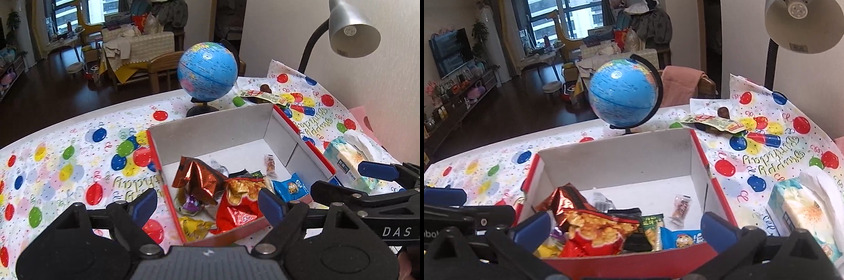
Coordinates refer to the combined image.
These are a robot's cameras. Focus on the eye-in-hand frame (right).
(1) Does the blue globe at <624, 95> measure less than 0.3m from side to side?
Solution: yes
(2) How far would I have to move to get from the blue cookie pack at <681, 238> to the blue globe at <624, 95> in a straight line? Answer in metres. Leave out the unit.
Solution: 0.256
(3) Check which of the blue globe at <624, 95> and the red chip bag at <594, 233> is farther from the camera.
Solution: blue globe
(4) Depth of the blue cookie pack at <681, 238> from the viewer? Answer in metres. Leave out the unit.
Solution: 0.294
